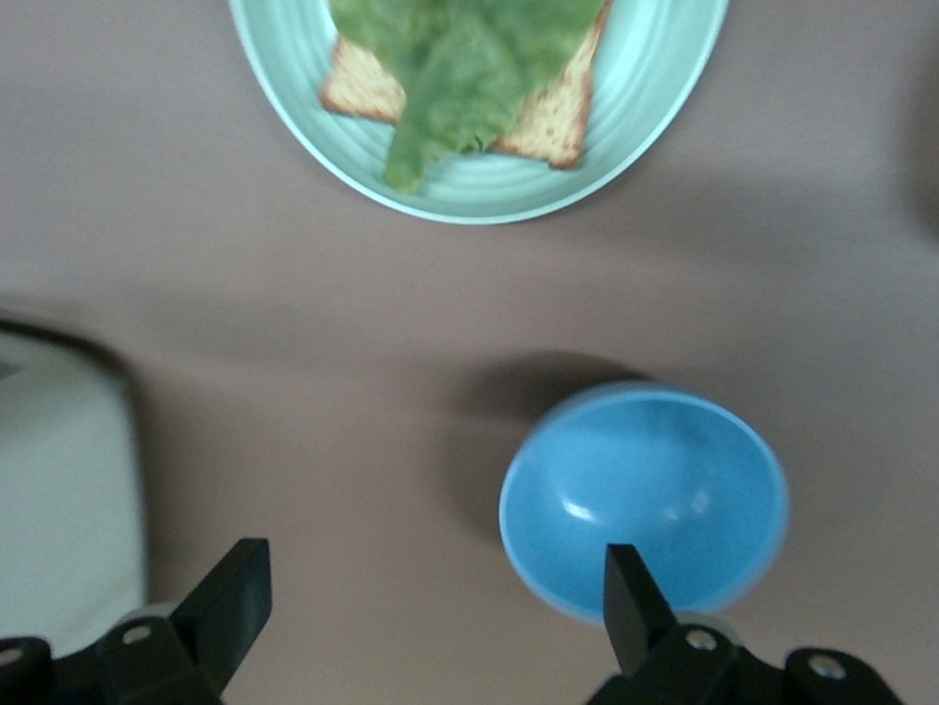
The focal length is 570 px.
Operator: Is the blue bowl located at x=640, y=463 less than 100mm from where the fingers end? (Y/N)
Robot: N.
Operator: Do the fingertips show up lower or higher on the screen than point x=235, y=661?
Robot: Higher.
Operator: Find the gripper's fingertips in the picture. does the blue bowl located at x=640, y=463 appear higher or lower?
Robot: Higher.
